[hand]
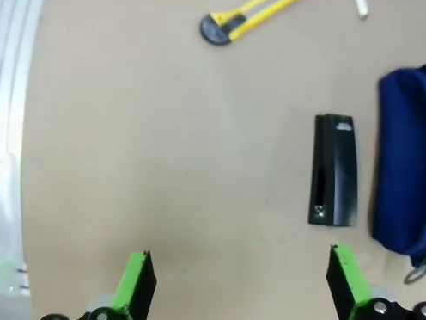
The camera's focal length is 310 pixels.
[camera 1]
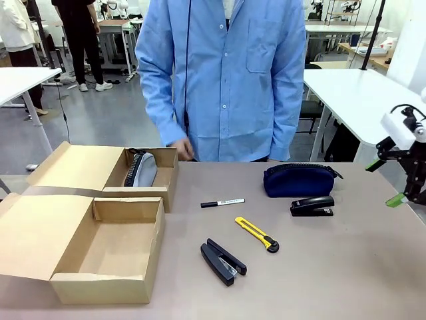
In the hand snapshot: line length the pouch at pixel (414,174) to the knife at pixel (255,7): 251 mm.
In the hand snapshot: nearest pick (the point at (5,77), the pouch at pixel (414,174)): The pouch at pixel (414,174).
